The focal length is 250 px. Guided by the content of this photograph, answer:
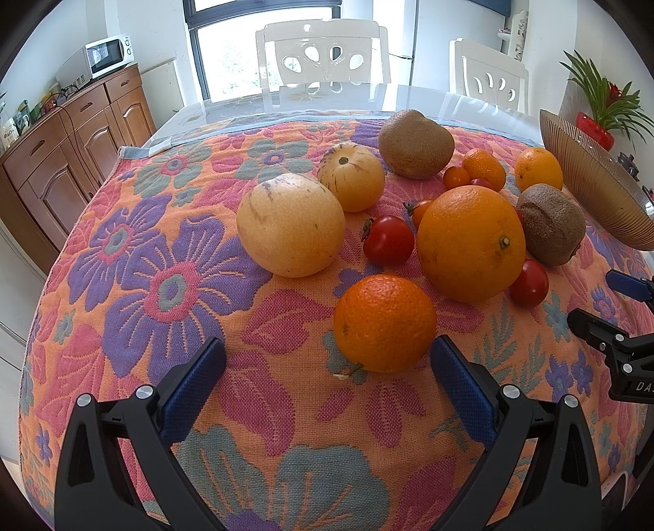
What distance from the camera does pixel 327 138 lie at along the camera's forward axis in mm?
227

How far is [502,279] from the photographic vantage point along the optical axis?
91 mm

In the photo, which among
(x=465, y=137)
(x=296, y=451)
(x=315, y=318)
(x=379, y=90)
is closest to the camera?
(x=296, y=451)

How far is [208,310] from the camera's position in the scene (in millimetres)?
121

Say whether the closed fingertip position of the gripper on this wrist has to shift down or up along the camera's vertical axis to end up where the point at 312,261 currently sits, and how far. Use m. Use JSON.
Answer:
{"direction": "up", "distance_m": 0.039}

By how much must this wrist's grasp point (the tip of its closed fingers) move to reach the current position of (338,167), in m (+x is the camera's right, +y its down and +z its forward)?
(0.007, -0.094, 0.009)

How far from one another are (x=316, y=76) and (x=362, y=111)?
39.4 cm

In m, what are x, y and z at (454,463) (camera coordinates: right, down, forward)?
(0.055, 0.084, 0.075)

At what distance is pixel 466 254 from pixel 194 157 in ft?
0.84

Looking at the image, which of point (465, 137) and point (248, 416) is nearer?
point (248, 416)

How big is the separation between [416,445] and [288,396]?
0.06 metres

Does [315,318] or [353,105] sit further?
[353,105]

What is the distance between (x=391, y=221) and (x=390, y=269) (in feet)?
0.09

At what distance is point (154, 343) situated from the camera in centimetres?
10.8

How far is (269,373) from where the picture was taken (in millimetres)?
103

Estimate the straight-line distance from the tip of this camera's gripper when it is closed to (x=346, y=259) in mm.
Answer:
43

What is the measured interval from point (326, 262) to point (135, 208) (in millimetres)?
190

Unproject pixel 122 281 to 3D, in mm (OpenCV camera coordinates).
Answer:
(-140, 8, 131)

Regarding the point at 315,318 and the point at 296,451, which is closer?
the point at 296,451

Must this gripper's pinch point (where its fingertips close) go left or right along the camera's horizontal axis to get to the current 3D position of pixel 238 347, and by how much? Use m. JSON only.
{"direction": "left", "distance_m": 0.042}

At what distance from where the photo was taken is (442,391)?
0.317ft

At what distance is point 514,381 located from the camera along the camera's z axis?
0.09m

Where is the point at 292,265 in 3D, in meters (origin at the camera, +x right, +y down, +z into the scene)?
(-0.016, -0.002, 0.113)

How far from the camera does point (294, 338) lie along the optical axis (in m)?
0.11

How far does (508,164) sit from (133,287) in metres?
0.36

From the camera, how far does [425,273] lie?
0.384 feet

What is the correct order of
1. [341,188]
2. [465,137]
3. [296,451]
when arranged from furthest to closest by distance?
[465,137]
[341,188]
[296,451]
